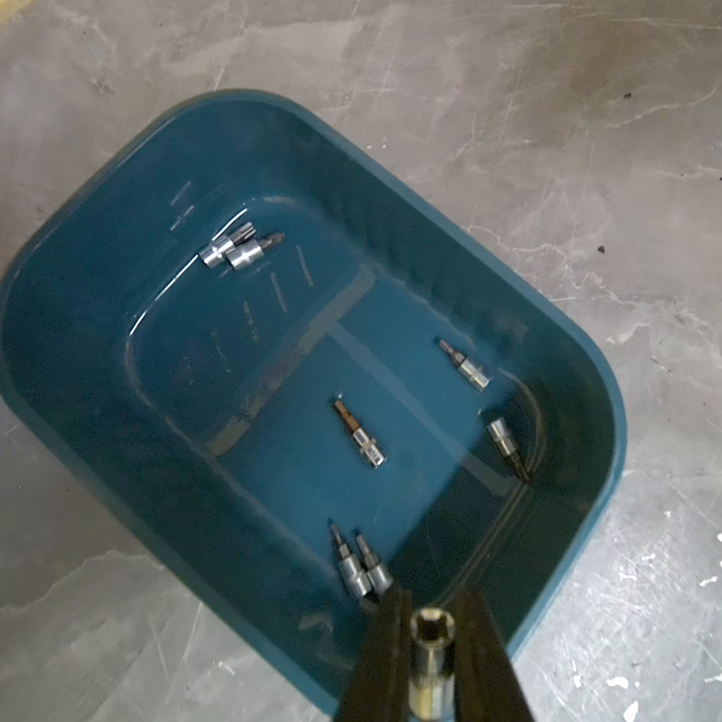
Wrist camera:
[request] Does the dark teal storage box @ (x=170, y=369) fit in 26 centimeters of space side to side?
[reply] Yes
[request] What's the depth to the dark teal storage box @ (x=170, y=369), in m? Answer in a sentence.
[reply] Relative to the camera, the dark teal storage box @ (x=170, y=369) sits at a depth of 0.225 meters.
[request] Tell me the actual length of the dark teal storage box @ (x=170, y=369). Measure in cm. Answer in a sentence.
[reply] The length of the dark teal storage box @ (x=170, y=369) is about 24.2 centimeters.
